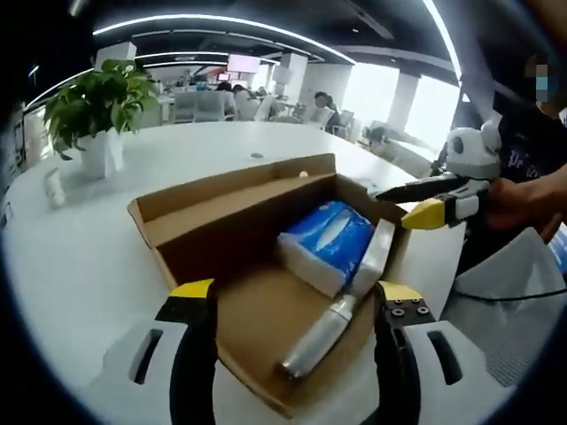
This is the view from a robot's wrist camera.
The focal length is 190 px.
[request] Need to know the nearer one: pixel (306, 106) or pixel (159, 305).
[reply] Pixel (159, 305).
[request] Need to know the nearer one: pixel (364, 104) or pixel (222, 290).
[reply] Pixel (222, 290).
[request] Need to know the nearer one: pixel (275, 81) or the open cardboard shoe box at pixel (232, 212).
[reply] The open cardboard shoe box at pixel (232, 212).
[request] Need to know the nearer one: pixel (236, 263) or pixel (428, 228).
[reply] Pixel (428, 228).
